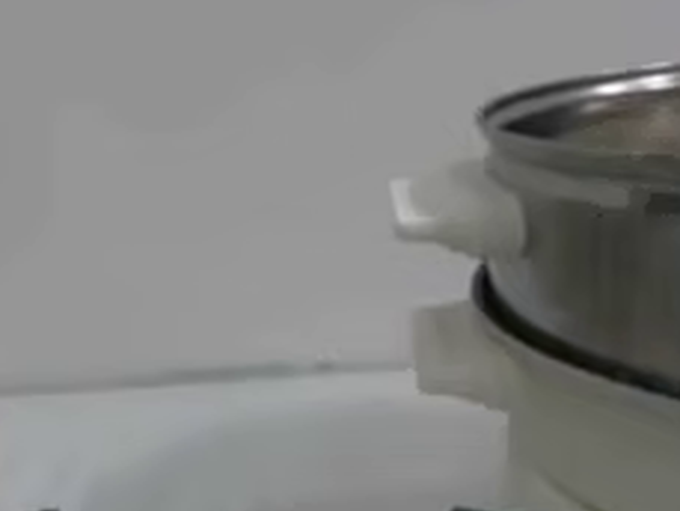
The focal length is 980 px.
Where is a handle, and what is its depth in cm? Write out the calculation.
Location: (452, 206)
Edge pixels: (393, 209), (521, 209)
Apparent size = 521 − 393 = 128 px
Real size ≈ 4.8 cm
Distance from the camera = focal length × real size / apparent size = 980 × 4.8 / 128 = 36.8 cm
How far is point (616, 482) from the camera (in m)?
0.32
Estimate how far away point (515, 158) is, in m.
0.34
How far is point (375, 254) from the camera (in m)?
0.71
